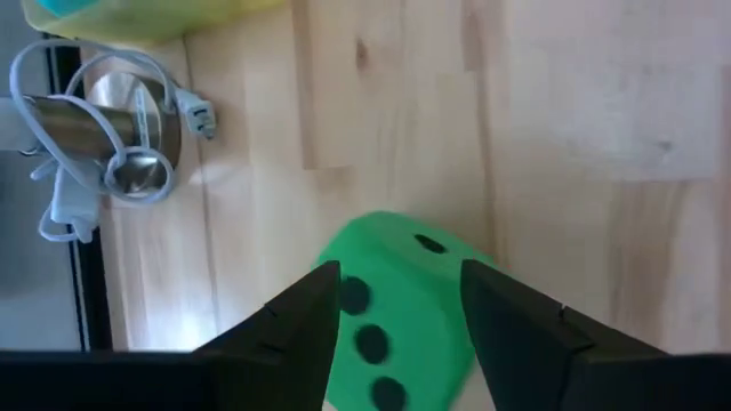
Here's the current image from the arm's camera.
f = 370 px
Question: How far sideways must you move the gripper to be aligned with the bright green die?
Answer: 3 millimetres to the right.

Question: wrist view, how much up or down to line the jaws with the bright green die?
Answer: 41 millimetres down.

